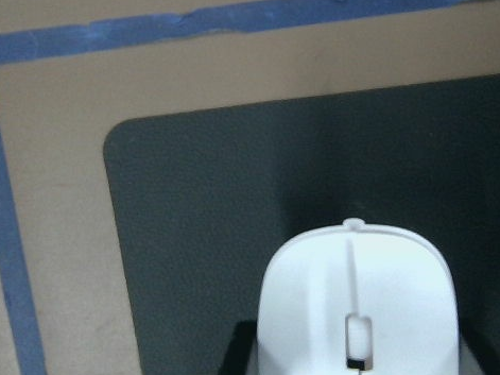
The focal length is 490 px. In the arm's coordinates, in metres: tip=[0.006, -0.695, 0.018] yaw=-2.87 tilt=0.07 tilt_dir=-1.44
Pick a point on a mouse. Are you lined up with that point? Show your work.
Mouse: pixel (354, 326)
Where the gripper would land: (353, 344)
Error right in the picture ≈ -0.001 m
Error up in the picture ≈ 0.015 m
Picture right, in the arm's axes = (cos(yaw), sin(yaw)) = (cos(-2.87), sin(-2.87)) = (-0.963, -0.268)
Picture up, in the arm's axes = (-sin(yaw), cos(yaw)) = (0.268, -0.963)
Move = error right × picture right + error up × picture up = -0.001 × (-0.963, -0.268) + 0.015 × (0.268, -0.963) = (0.005, -0.014) m
New position = tip + move = (0.006, -0.695) + (0.005, -0.014) = (0.011, -0.709) m
Distance to move = √(0.005² + (-0.014)²) = 0.015 m
Lined up (within 0.02 m)? 0.015 < 0.02, so yes
